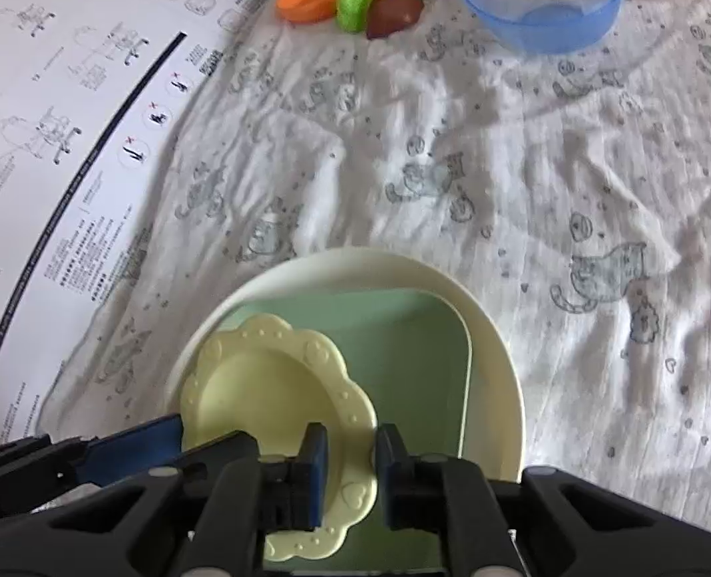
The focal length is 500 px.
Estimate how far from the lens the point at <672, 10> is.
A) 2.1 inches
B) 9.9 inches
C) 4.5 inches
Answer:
B
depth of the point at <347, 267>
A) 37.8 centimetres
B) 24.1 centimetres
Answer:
B
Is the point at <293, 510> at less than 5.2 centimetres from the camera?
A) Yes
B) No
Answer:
B
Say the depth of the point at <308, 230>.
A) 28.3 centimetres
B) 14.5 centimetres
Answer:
A
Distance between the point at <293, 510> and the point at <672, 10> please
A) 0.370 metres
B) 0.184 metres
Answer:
A
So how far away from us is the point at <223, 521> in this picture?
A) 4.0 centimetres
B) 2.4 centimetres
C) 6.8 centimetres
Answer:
C
